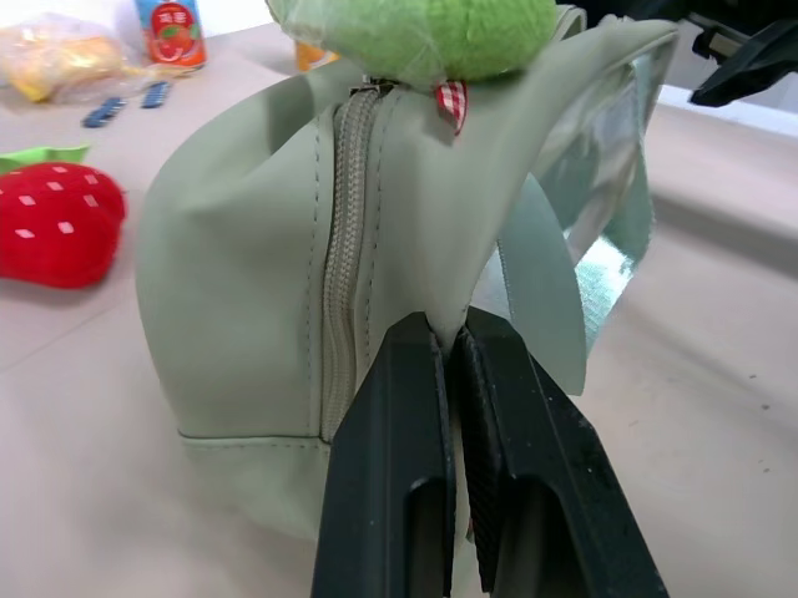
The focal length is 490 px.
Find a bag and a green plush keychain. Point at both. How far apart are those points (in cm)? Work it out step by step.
Bag: at (333, 212), depth ≈ 10.6 cm
Green plush keychain: at (414, 42), depth ≈ 9.7 cm
Difference in the image plane ≈ 3.6 cm
Depth difference = 10.6 - 9.7 = 0.9 cm
Distance = √(difference in the image plane² + depth difference²) = √(3.6² + 0.9²) = 3.7 cm
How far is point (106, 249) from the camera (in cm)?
27.2
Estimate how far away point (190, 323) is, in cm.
11.6
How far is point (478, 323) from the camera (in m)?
0.087
